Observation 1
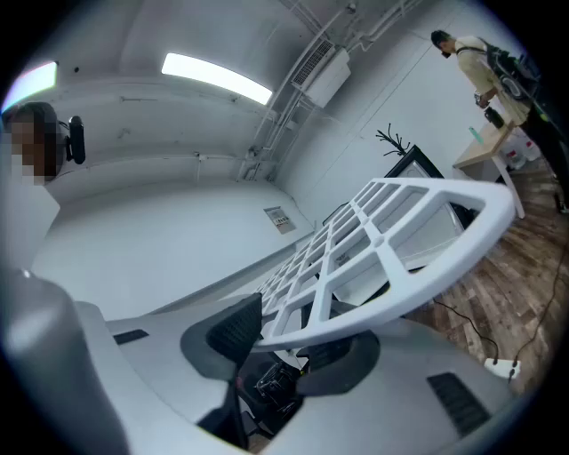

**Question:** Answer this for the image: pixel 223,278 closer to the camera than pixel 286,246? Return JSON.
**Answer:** {"estimate": true}

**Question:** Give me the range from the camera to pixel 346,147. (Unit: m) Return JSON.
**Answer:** {"estimate_m": 1.85}

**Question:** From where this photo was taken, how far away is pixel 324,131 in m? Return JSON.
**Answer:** {"estimate_m": 1.95}

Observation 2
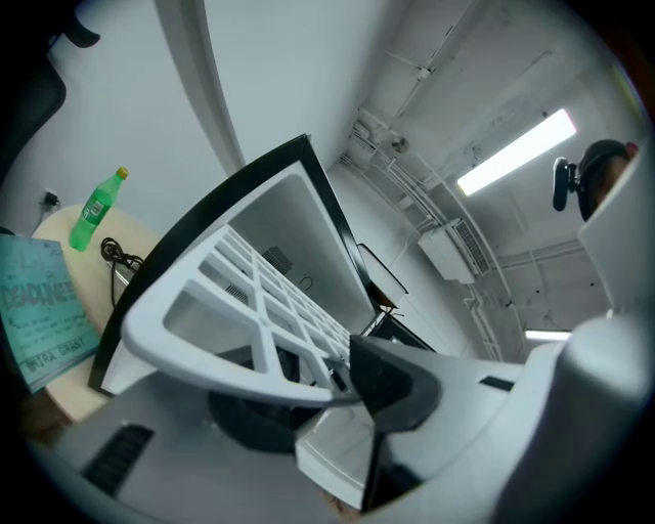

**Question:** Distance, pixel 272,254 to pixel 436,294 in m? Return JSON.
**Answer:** {"estimate_m": 2.70}

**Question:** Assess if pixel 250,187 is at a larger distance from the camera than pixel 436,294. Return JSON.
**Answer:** {"estimate": false}

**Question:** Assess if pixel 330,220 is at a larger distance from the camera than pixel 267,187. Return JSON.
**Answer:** {"estimate": true}

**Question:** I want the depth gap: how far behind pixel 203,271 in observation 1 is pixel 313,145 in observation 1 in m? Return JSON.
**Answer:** {"estimate_m": 0.99}

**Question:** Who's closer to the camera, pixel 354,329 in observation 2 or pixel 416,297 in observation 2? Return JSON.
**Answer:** {"estimate": "pixel 354,329 in observation 2"}

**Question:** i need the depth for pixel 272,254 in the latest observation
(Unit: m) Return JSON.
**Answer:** {"estimate_m": 0.37}

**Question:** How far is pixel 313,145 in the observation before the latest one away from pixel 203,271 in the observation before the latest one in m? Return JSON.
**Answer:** {"estimate_m": 2.51}

